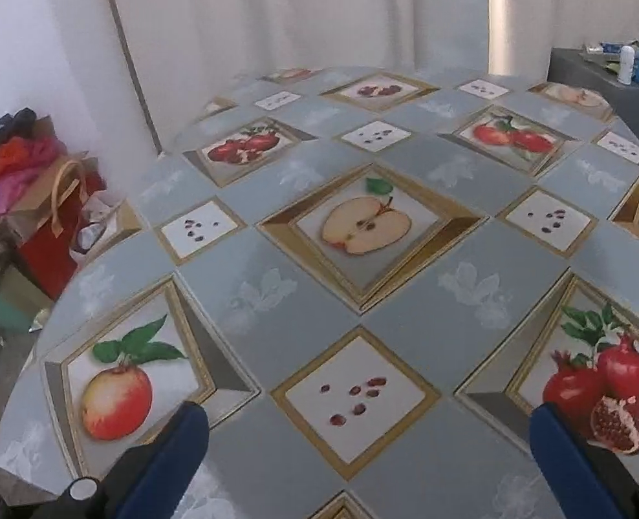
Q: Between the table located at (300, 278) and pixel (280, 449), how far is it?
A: 4.6 inches
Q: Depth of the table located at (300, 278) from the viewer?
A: 10.4 inches
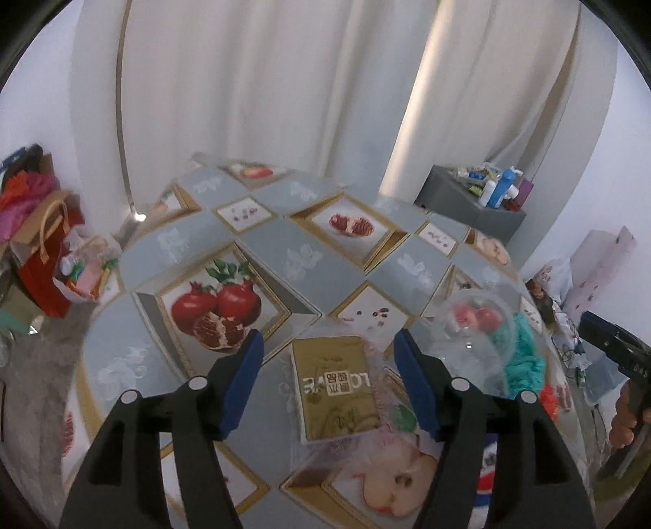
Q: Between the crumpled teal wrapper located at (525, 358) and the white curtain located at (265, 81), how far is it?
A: 38.4 inches
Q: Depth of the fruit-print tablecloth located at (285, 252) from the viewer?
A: 10.4 inches
